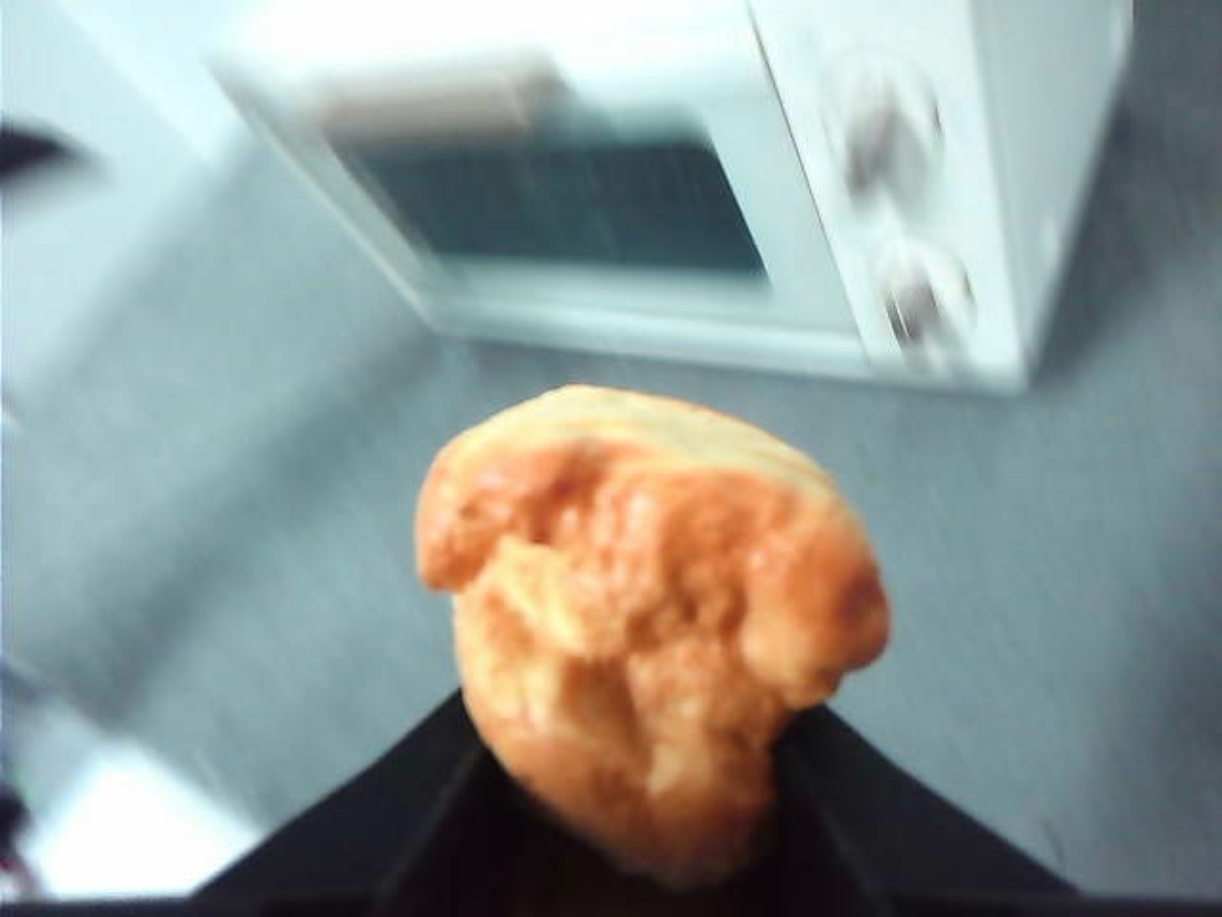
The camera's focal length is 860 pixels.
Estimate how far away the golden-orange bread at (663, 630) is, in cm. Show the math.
True size ≈ 4.4 cm
Opposite edges: (425, 480), (794, 712)
Size in the image = √((794 - 425)² + (712 - 480)²) = 436 px
Distance = focal length × true size / size in the image = 860 × 4.4 / 436 = 8.7 cm
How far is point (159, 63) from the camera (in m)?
1.228
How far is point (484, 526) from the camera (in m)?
0.084
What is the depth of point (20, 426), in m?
0.777
